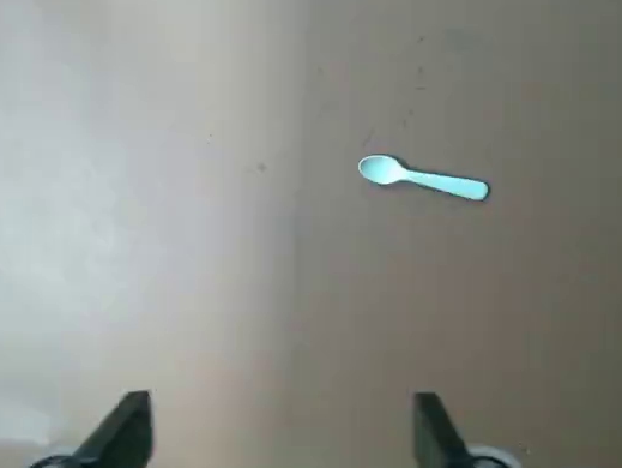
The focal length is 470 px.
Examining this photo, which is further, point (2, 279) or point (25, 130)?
point (2, 279)

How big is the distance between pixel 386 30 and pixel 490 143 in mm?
178

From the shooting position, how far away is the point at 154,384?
643 mm

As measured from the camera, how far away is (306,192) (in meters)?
0.575

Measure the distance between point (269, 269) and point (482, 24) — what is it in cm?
38.2

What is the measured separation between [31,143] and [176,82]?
0.683ft

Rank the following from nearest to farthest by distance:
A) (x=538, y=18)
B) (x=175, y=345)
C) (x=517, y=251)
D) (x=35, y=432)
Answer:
1. (x=538, y=18)
2. (x=517, y=251)
3. (x=175, y=345)
4. (x=35, y=432)

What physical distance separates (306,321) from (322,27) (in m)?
0.360

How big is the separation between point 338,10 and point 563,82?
26.9cm

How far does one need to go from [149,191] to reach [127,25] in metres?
0.198

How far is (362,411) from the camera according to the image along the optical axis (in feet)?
2.052

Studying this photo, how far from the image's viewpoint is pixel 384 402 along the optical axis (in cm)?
62.1

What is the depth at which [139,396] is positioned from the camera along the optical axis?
5.19 inches

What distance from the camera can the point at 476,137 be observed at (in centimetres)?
54.5

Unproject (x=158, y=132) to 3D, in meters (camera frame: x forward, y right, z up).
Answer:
(0.574, -0.188, 0.125)

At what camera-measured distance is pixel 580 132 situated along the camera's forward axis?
532mm

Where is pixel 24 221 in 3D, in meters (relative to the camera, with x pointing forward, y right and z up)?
(0.612, -0.380, 0.017)

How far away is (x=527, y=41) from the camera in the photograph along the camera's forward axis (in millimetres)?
519

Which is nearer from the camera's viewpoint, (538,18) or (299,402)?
(538,18)

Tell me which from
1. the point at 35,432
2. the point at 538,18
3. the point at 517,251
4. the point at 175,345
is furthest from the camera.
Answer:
the point at 35,432

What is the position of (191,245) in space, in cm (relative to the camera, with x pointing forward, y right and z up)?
(59.9, -15.4, -1.5)

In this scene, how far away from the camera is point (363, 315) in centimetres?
60.0

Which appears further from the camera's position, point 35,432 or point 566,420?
point 35,432
